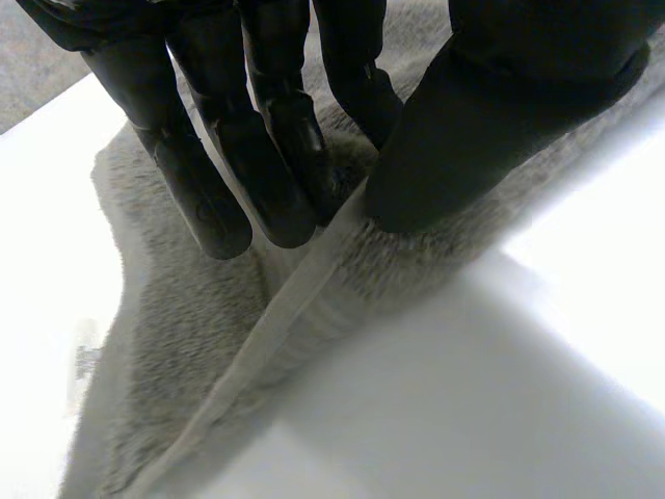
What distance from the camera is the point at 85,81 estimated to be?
20.95 inches

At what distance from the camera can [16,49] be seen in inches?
20.09

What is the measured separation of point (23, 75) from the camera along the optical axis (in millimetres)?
525

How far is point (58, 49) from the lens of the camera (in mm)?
531
